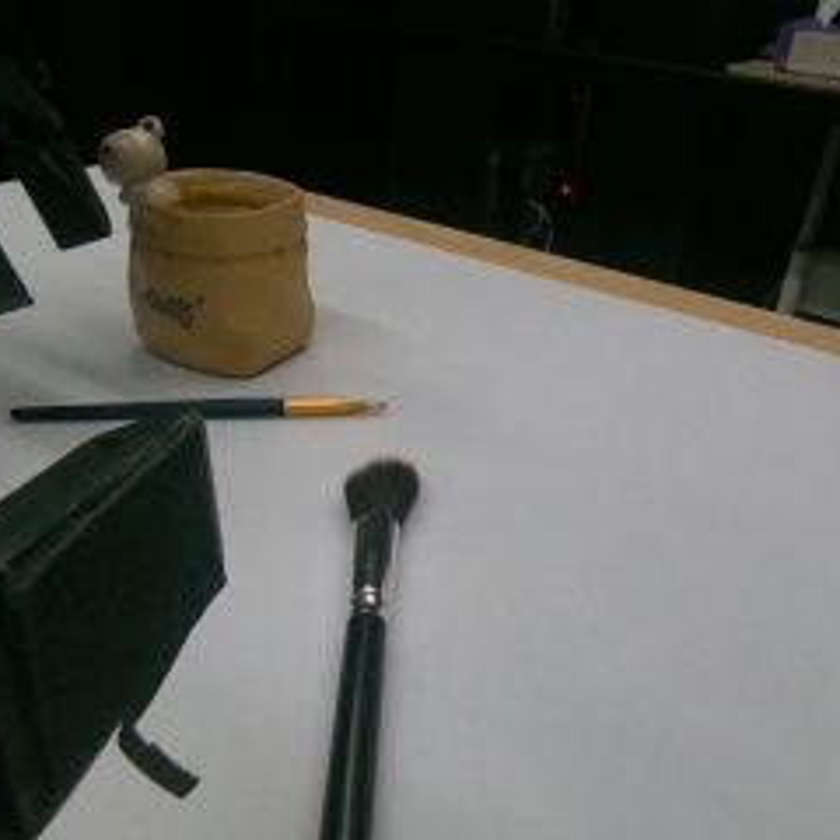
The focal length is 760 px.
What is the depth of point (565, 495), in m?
0.29
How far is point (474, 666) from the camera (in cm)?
21.9
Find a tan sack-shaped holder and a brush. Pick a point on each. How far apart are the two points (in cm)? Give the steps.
Tan sack-shaped holder: pixel (215, 278), depth ≈ 32.5 cm
Brush: pixel (383, 488), depth ≈ 26.4 cm
Difference in the image plane ≈ 11.9 cm
Depth difference = 32.5 − 26.4 = 6.1 cm
Straight-line distance = √(difference in the image plane² + depth difference²) = √(11.9² + 6.1²) = 13.4 cm
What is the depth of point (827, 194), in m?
1.54
